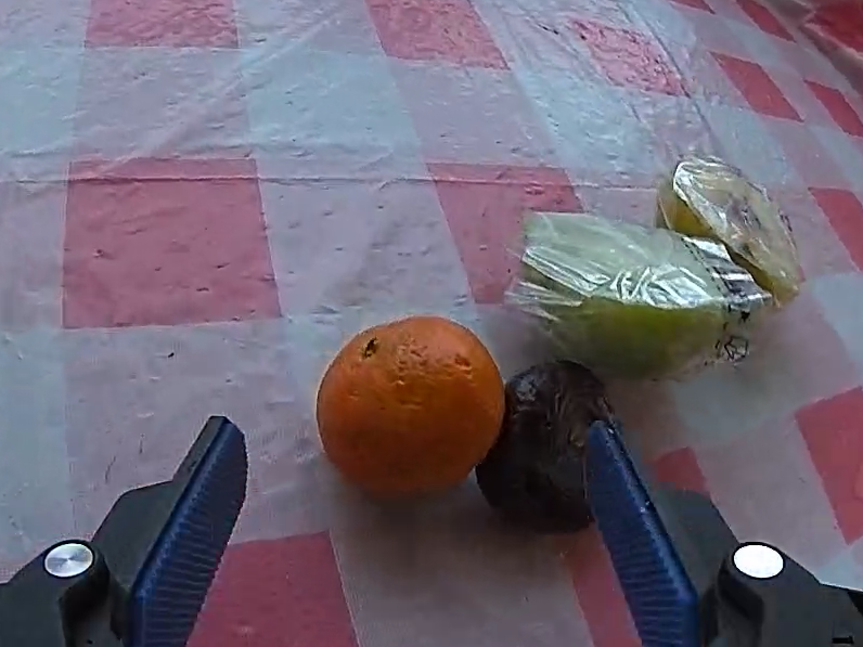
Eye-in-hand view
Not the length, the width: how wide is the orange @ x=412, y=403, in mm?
39 mm

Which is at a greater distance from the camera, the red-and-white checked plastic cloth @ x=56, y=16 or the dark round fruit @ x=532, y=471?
the red-and-white checked plastic cloth

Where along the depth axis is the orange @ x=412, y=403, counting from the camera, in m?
0.128 m

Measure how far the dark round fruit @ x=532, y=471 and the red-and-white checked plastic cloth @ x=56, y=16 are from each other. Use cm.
21.9 cm

